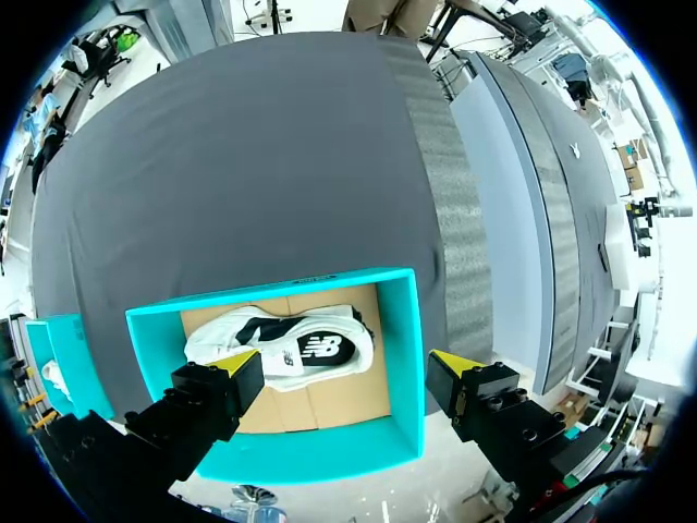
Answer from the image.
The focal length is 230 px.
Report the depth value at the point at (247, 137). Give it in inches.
approximately 13.7 in
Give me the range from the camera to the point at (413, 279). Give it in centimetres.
approximately 24.4 cm
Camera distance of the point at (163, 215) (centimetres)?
approximately 32.2 cm
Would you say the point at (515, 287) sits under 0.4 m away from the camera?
no
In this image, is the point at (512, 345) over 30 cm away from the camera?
yes
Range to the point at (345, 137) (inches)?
approximately 14.8 in
